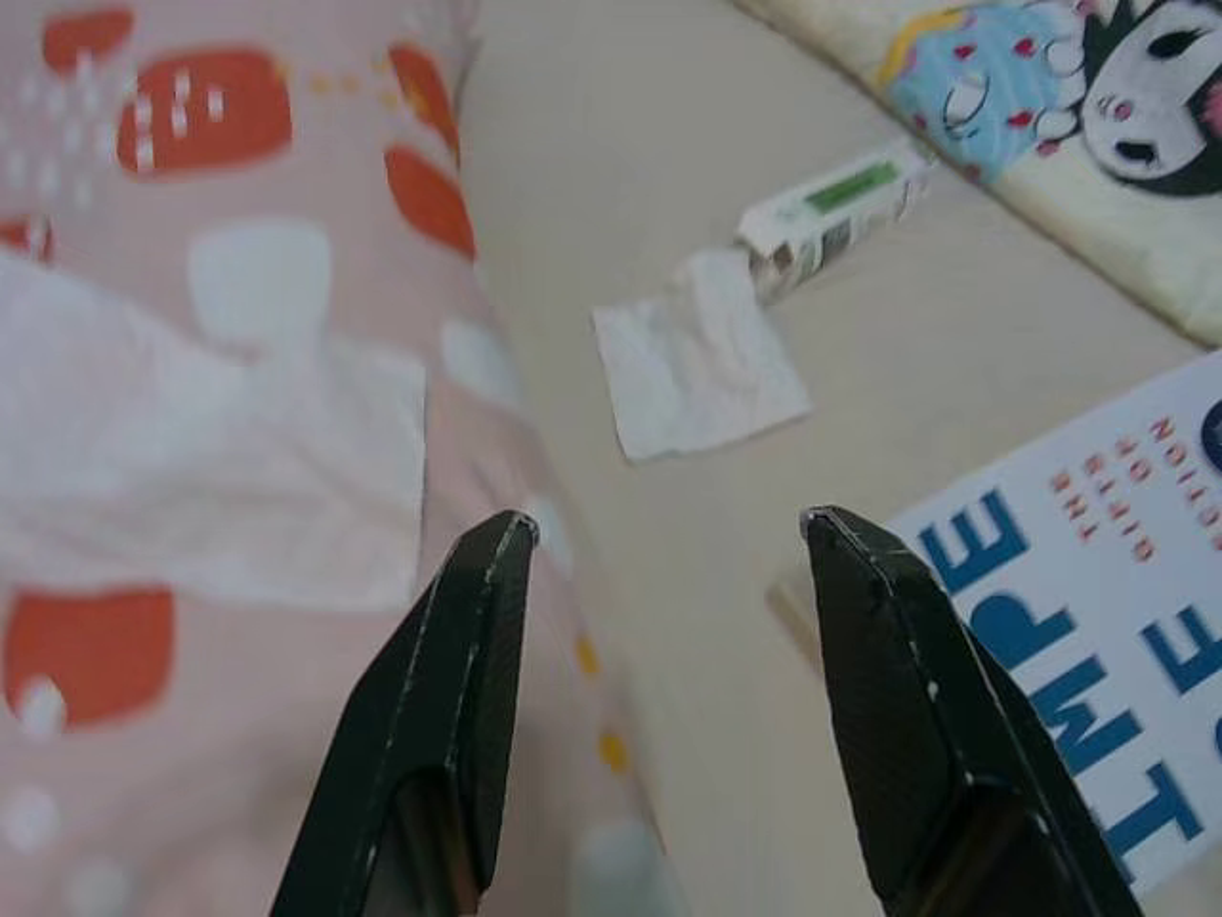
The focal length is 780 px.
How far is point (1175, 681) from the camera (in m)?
0.282
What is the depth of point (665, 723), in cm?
29.7
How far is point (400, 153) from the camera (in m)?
0.324
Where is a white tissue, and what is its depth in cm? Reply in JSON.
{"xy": [701, 377], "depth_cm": 37.3}
